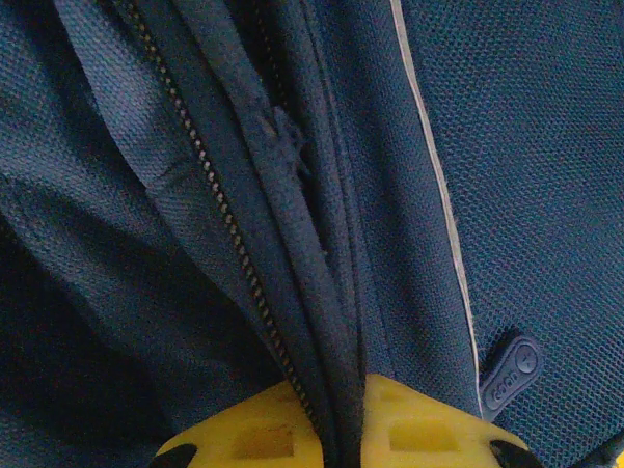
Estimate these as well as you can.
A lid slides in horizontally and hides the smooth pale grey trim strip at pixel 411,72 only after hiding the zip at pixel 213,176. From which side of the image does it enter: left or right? left
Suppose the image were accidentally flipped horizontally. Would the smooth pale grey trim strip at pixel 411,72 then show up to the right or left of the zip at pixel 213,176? left
